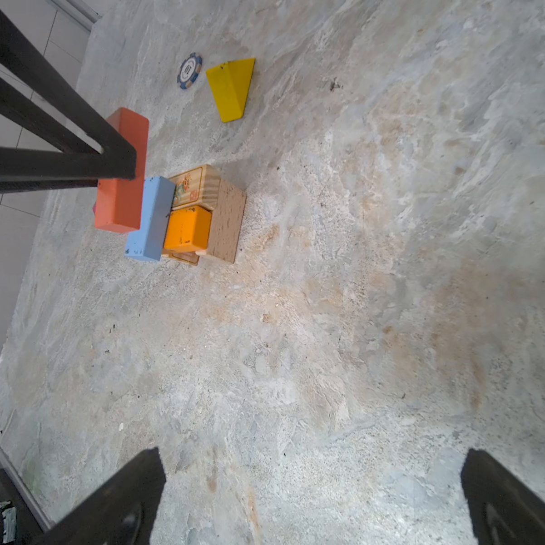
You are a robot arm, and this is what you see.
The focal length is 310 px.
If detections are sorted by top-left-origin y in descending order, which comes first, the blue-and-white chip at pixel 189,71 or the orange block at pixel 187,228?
The orange block.

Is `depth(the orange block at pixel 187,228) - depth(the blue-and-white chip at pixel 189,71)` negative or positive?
Negative.

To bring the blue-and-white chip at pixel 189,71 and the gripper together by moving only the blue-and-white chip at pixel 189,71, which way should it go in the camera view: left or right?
Right.

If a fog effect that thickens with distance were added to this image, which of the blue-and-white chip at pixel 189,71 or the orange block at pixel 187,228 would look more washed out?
The blue-and-white chip.

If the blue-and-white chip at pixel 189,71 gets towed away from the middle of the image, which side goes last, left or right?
Right.

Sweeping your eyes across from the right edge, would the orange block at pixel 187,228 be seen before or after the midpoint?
After.

